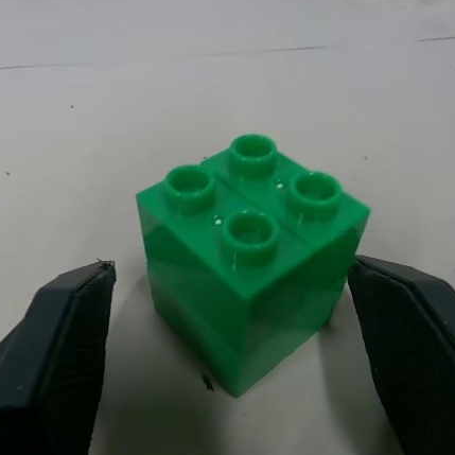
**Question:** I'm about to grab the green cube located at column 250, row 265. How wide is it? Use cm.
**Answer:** Around 4.9 centimetres, I'd say.

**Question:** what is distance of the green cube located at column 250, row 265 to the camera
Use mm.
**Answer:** I'd say 72 millimetres.

